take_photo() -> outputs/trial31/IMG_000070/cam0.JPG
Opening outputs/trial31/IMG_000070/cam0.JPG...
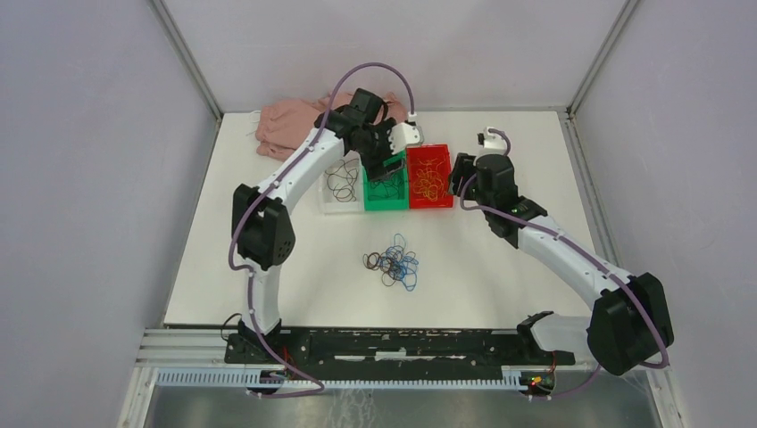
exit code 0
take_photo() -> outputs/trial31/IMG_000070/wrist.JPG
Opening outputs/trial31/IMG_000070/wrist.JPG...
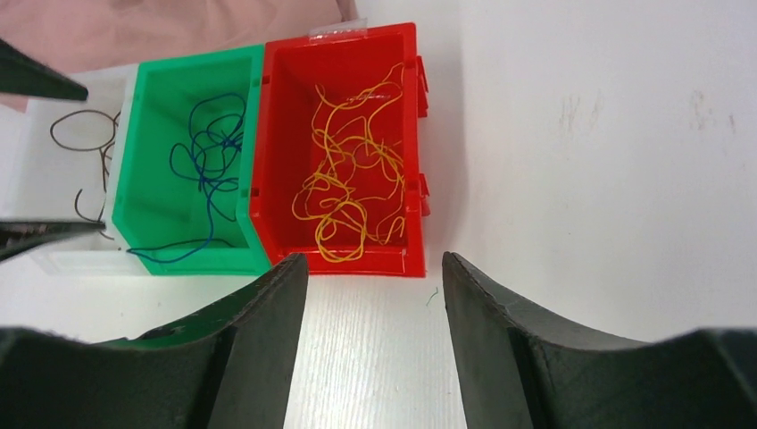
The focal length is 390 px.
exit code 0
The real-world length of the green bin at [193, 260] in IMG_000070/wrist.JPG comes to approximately 18.2cm.
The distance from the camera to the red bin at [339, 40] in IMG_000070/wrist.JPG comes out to 28.8cm.
